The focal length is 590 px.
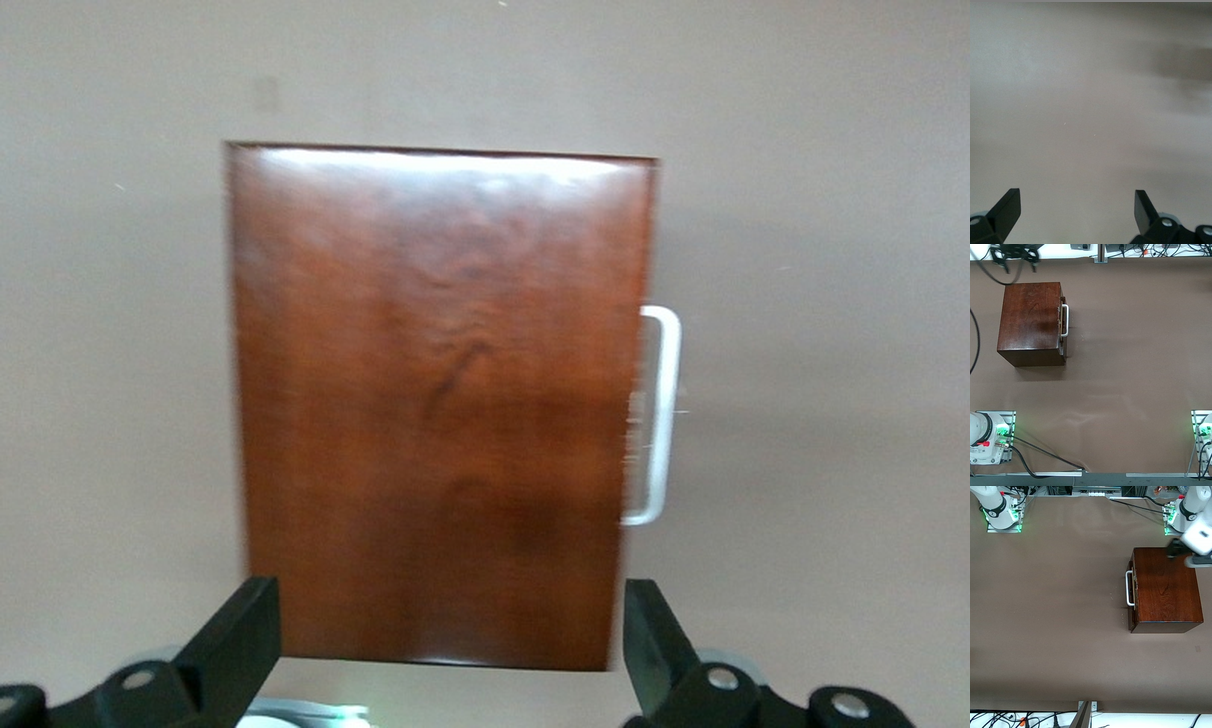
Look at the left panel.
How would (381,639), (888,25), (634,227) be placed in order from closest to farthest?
1. (634,227)
2. (381,639)
3. (888,25)

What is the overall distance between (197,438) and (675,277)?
19.84 inches

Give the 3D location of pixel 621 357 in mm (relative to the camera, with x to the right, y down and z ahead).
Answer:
(81, -8, 362)

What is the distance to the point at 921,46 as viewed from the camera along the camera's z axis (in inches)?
20.14

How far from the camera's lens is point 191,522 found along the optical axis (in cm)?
61.9

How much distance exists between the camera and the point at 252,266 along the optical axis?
1.170 ft

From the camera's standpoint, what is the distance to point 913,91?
0.519 meters

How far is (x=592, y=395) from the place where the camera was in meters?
0.367

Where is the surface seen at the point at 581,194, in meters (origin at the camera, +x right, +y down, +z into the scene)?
(0.054, -0.103, 0.344)

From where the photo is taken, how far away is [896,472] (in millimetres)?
588

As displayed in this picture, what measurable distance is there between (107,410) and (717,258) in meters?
0.625

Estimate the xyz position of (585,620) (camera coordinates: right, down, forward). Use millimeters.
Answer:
(66, 170, 399)

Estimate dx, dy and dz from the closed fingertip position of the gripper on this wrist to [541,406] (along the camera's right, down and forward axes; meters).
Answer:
(0.043, -0.040, 0.205)

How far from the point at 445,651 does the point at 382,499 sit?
119mm

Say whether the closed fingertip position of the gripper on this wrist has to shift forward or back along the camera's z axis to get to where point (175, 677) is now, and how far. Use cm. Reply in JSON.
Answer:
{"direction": "back", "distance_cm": 5.5}

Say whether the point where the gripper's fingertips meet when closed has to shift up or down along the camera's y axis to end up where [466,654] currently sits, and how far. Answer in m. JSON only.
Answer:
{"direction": "down", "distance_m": 0.135}

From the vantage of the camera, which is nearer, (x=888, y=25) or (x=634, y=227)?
(x=634, y=227)

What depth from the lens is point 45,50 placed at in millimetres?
530

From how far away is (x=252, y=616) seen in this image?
13.5cm

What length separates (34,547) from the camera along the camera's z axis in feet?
2.063

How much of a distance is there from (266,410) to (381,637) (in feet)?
0.578

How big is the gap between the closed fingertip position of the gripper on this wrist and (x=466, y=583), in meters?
0.245

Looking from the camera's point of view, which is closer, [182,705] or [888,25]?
[182,705]

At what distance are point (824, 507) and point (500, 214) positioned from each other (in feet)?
1.571

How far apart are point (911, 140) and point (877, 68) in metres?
0.071

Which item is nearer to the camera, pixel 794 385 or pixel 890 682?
pixel 794 385

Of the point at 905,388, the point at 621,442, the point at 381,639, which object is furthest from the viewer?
the point at 905,388
